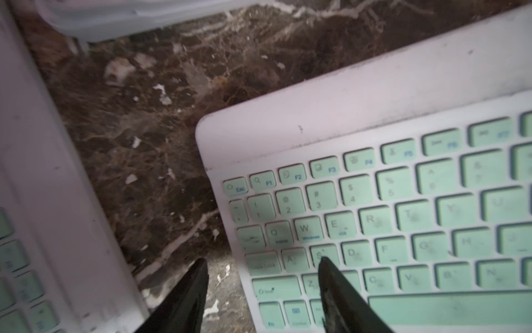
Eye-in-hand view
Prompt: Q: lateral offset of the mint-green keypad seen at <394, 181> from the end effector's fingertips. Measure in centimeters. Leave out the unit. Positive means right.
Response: +6.6

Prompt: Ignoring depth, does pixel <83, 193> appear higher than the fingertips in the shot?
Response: yes

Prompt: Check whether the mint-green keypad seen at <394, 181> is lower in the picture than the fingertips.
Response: no

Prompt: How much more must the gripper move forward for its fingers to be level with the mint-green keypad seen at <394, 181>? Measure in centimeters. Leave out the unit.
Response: 1.7

